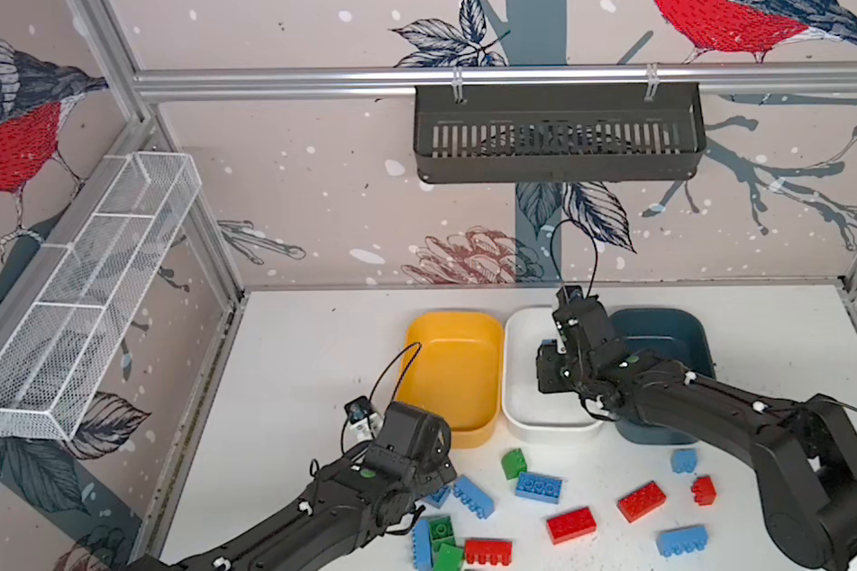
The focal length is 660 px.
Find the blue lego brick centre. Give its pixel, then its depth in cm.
(531, 485), 94.9 cm
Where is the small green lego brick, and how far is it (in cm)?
(514, 462), 97.4 cm
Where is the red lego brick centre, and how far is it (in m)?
(703, 487), 0.940 m
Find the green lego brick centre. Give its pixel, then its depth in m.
(448, 559), 0.877 m
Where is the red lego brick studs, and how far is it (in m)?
(477, 550), 0.884 m
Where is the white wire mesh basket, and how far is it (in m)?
(50, 375), 0.718 m
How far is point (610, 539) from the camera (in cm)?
92.0
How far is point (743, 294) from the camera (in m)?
1.255
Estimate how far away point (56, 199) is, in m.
0.842
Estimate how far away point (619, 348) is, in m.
0.796
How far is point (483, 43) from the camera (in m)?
0.941
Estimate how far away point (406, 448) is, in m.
0.694
